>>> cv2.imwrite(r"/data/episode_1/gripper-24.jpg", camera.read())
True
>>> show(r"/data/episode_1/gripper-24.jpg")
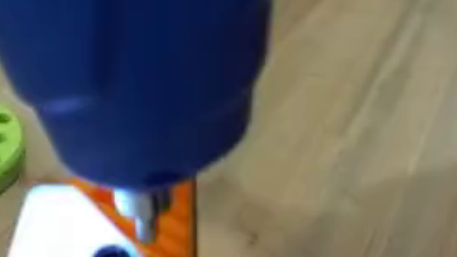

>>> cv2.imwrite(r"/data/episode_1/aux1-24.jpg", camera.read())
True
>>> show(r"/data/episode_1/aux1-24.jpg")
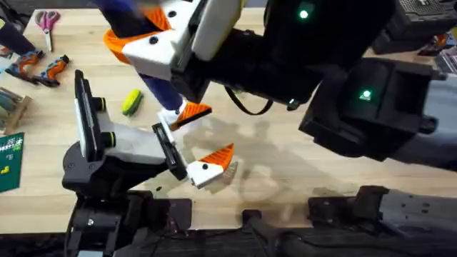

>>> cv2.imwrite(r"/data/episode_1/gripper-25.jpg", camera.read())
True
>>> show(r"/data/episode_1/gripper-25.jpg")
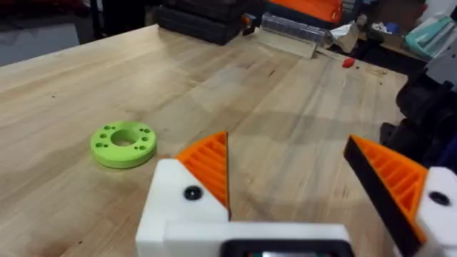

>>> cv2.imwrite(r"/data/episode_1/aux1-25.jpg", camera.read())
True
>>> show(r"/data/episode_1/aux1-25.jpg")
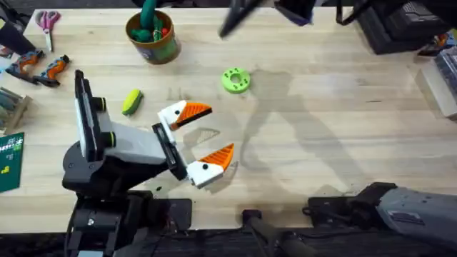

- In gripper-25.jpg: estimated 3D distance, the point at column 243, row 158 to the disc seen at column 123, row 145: 7.2in
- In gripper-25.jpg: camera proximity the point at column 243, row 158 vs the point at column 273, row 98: the point at column 243, row 158
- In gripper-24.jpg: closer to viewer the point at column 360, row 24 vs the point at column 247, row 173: the point at column 247, row 173
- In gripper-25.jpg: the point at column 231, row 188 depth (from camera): 14.1in
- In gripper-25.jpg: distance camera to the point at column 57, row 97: 17.9in
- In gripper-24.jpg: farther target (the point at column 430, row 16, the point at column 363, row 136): the point at column 430, row 16
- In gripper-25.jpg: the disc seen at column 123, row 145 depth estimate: 15.1in
